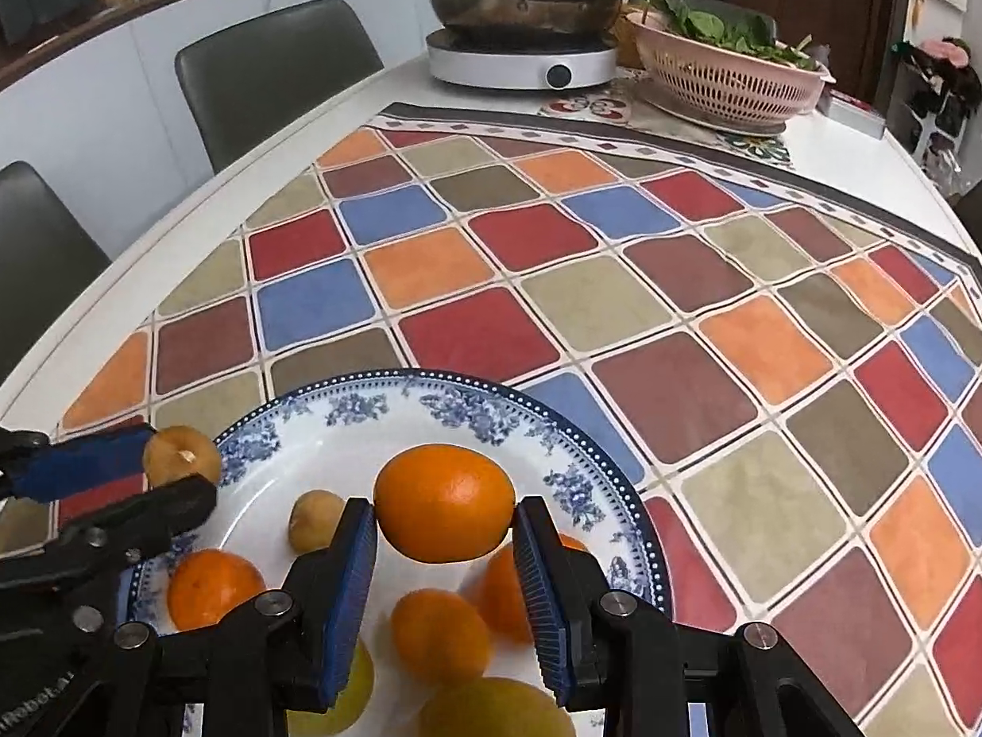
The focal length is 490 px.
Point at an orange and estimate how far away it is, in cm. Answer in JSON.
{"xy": [443, 501], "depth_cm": 10.6}
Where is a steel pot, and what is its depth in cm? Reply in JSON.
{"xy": [487, 5], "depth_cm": 43.0}
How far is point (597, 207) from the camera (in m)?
0.33
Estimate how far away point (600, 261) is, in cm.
29.2
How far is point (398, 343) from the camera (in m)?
0.26
